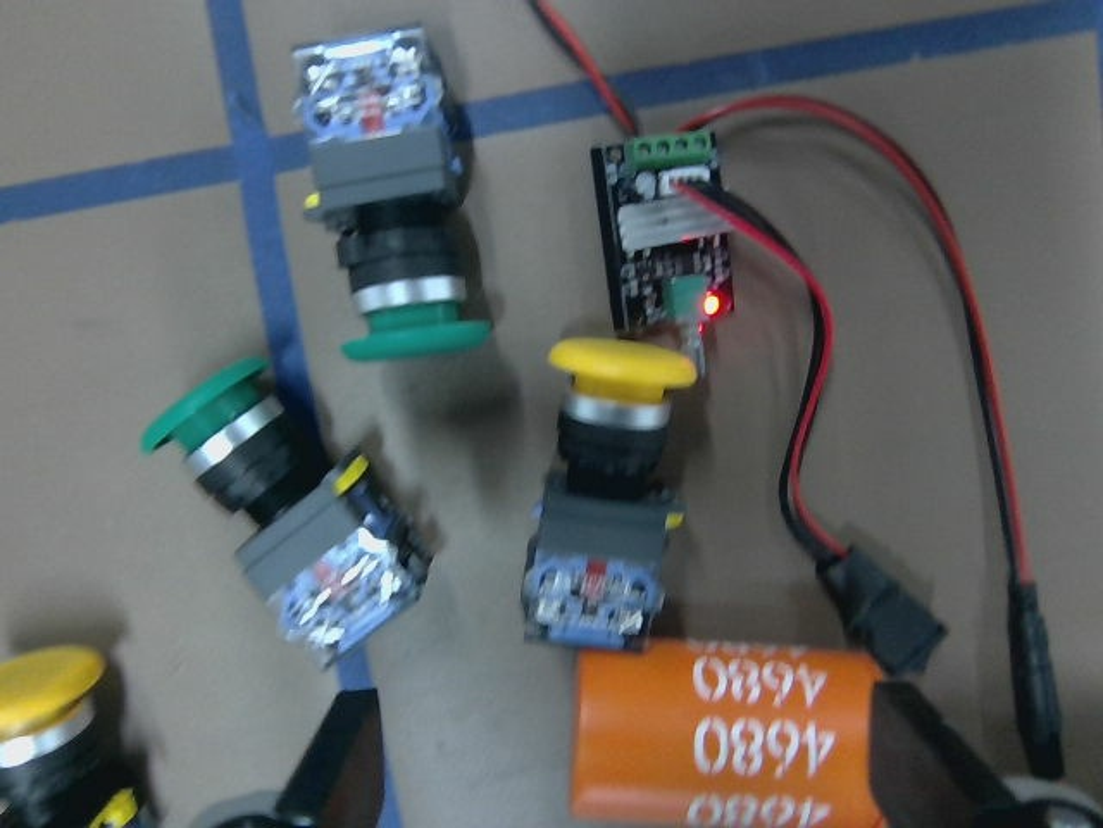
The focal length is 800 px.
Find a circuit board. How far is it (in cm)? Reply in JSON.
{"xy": [660, 237], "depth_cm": 21.4}
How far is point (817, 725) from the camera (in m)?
0.198
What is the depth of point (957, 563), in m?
0.237
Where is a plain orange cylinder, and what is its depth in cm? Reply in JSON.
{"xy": [695, 732], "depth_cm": 19.7}
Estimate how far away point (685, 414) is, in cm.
23.1
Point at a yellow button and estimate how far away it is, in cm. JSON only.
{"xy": [43, 682], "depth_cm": 21.7}
